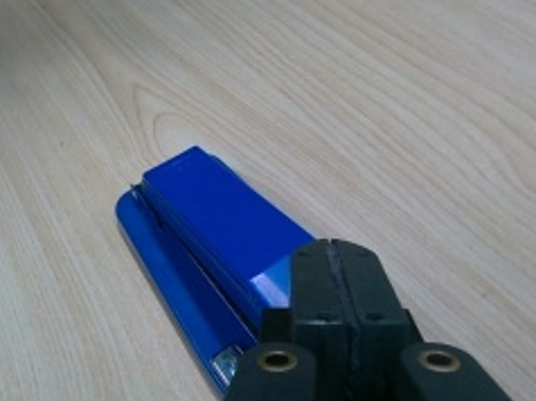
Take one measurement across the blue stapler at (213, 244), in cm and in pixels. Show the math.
Real size ≈ 4.9 cm
Endpoints: (166, 302), (256, 193)
Size in pixels = √((256 − 166)² + (302 − 193)²) = 141 px
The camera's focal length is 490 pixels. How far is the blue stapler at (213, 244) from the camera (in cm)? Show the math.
Distance = focal length × real size ÷ size in pixels = 490 × 4.9 ÷ 141 = 17.0 cm
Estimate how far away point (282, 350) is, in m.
0.072
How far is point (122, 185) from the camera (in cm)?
21.4
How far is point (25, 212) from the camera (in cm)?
20.9
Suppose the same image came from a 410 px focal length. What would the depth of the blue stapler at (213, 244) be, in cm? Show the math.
Distance = focal length × real size ÷ size in pixels = 410 × 4.9 ÷ 141 = 14.2 cm
